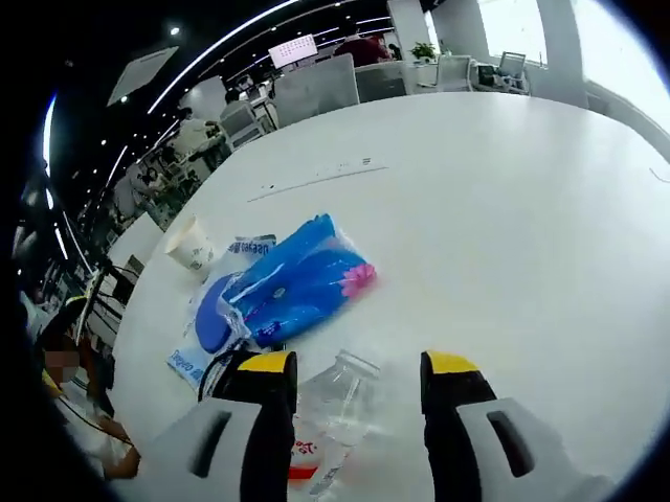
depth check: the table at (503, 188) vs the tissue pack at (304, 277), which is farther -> The table
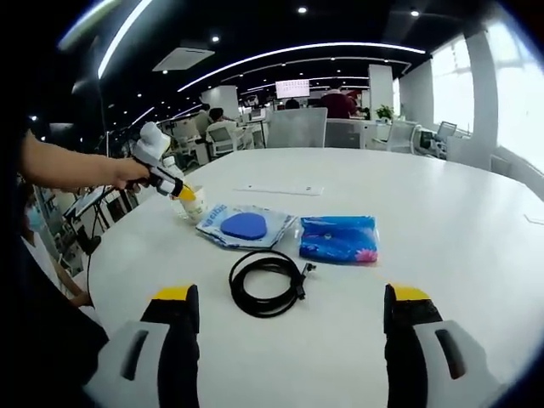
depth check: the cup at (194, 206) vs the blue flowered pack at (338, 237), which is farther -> The cup
